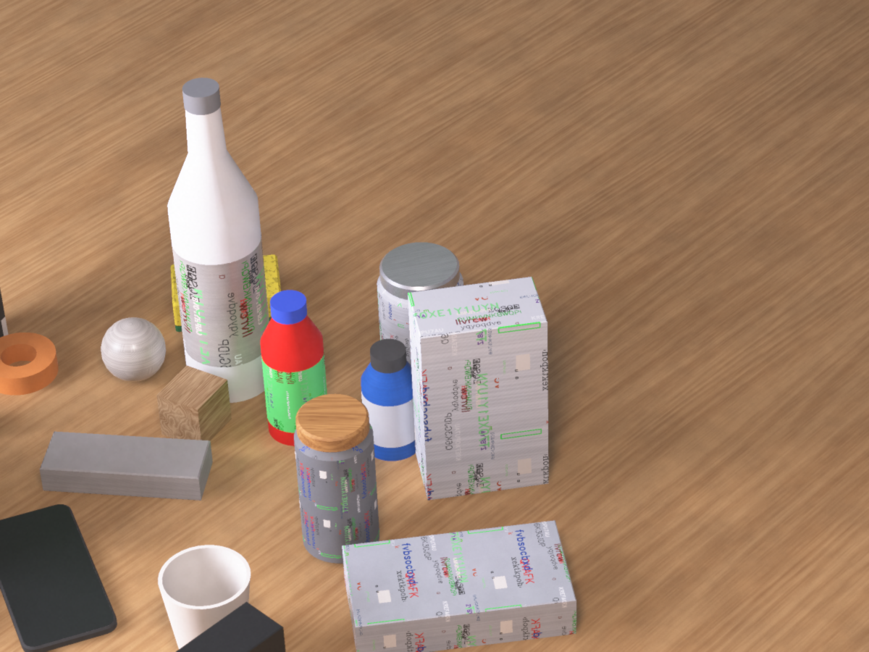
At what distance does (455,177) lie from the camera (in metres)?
2.488

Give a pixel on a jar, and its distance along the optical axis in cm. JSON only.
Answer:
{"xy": [336, 475], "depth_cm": 199.4}

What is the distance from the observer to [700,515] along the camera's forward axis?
209.1 cm

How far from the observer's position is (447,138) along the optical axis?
2.542 m

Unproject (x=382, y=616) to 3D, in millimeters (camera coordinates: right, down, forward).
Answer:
(-40, 223, 1957)

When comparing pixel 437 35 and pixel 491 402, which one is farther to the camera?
pixel 437 35

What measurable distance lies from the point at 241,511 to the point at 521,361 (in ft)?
0.891

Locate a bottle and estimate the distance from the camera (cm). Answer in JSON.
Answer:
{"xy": [389, 400], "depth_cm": 211.7}

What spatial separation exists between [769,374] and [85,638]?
64.7cm

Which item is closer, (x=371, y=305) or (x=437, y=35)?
(x=371, y=305)

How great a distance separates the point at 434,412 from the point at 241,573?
21.9 cm

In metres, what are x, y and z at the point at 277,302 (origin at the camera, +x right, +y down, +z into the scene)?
(-0.130, -0.020, 2.114)

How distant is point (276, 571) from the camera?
2.055 m

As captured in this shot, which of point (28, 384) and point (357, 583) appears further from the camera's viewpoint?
point (28, 384)

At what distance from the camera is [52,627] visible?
2001mm

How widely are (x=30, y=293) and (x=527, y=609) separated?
0.647 m

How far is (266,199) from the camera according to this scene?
8.101 ft

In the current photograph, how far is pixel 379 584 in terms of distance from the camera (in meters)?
1.986

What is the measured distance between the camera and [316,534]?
2040 mm
